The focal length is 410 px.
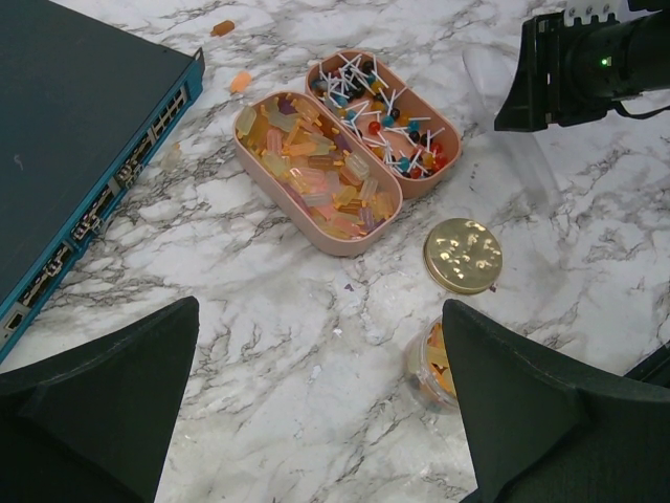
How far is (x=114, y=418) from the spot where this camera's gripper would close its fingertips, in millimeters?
74

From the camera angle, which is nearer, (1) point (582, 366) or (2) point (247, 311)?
(1) point (582, 366)

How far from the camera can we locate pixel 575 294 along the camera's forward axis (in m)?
0.442

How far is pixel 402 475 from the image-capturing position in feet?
1.138

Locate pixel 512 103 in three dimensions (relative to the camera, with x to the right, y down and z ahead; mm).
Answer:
(182, -161, 427)

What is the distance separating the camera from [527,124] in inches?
16.28

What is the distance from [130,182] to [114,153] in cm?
3.6

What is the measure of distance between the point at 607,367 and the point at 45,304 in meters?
0.542

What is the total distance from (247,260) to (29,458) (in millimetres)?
340

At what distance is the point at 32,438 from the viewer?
6.8 cm

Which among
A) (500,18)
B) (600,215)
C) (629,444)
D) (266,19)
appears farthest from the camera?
(500,18)

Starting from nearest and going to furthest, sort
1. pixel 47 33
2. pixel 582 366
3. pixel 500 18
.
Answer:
pixel 582 366, pixel 47 33, pixel 500 18

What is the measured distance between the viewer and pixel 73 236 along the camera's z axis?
358 mm

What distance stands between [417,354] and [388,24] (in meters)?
0.468

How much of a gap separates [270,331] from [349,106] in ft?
0.924

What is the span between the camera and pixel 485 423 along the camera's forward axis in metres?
0.107

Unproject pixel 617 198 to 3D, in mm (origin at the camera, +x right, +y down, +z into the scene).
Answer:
(347, -72, 505)

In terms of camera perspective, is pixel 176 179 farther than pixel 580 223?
No

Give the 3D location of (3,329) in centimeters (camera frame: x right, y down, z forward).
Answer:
(-26.9, 5.8, 32.5)

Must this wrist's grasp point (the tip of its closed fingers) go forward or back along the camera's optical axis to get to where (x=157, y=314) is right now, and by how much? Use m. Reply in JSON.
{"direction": "back", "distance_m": 0.025}

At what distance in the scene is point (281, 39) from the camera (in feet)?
1.742

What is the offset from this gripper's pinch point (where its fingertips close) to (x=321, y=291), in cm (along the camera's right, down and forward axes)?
(-1.0, 1.6, 25.3)

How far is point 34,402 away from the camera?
6.8 cm

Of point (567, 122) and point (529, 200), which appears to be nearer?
point (567, 122)

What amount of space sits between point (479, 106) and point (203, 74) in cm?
35.0

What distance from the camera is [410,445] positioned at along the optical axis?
0.357 meters

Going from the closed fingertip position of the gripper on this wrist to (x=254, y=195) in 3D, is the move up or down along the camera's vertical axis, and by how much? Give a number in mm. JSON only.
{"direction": "up", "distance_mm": 83}
